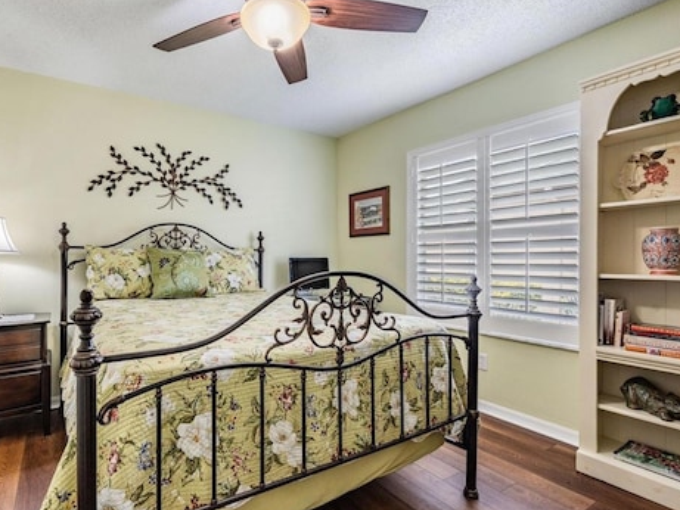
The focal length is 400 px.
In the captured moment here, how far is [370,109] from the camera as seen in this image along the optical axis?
372 cm

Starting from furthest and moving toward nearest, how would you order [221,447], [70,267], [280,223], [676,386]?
[280,223]
[70,267]
[676,386]
[221,447]

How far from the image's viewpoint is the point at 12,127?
8.64 feet

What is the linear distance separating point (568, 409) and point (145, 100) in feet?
12.7

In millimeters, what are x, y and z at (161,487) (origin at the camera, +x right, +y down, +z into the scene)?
(-532, 690, 1088)

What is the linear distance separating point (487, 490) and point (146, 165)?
10.7 ft

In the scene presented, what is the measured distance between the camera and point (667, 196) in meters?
2.20

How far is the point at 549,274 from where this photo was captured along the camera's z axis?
276 centimetres

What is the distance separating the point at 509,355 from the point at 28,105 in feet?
12.9

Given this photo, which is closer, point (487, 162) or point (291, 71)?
point (291, 71)

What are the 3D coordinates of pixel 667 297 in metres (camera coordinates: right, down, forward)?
(1.67, 0.23, 2.31)

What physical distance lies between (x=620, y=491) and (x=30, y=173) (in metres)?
4.09

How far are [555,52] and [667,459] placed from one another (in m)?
2.42

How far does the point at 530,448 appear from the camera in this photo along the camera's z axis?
8.25 feet

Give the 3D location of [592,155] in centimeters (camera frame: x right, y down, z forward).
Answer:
(131, -52, 233)

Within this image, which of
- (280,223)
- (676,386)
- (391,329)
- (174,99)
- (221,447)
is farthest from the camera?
(280,223)

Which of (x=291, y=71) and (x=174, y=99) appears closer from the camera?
(x=291, y=71)

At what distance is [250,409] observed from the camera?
4.25 ft

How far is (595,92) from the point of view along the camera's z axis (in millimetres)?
2346

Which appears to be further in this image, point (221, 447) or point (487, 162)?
point (487, 162)

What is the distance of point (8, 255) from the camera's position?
257 cm

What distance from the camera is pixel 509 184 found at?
2.99 meters

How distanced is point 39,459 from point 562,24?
3905 mm
